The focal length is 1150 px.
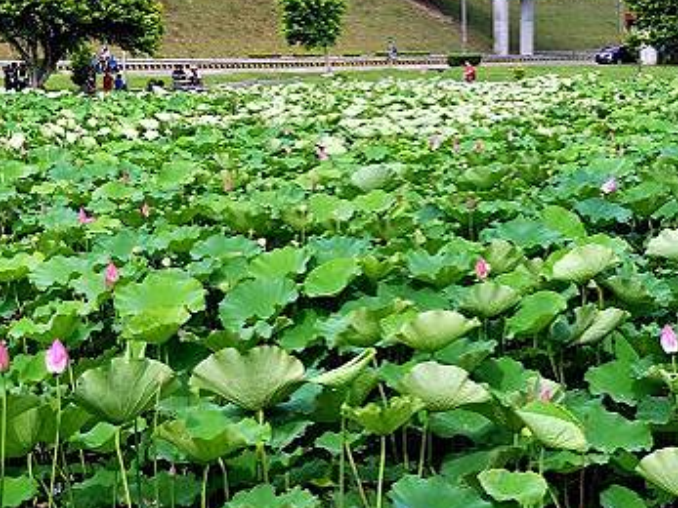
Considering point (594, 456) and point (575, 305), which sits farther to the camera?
point (575, 305)

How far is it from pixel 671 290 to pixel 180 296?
42.0 inches

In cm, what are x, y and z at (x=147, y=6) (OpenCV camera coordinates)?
(-358, -463, 2182)

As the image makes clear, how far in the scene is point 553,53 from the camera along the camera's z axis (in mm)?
47883

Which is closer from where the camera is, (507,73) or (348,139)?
(348,139)

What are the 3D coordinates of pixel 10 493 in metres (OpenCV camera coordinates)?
(-0.48, 0.35, 1.72)

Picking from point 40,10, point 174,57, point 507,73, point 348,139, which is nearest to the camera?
point 348,139

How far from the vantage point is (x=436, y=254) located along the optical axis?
269cm

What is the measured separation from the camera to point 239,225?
327cm

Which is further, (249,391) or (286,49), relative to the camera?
(286,49)

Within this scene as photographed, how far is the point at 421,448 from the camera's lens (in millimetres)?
2037

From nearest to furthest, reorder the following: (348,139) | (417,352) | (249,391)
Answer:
1. (249,391)
2. (417,352)
3. (348,139)

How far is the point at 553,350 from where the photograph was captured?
2323 millimetres

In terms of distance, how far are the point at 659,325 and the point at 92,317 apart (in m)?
1.29

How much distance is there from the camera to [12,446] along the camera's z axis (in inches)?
66.6

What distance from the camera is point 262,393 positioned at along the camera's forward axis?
1.79 meters

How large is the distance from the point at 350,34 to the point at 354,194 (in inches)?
1656

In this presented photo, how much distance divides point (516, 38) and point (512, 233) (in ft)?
162

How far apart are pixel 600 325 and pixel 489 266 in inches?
18.0

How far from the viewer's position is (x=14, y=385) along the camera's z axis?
2.12m

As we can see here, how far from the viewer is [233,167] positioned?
497cm

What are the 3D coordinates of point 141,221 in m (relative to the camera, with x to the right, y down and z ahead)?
(-0.61, -0.10, 3.60)

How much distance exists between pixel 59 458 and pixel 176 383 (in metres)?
0.30
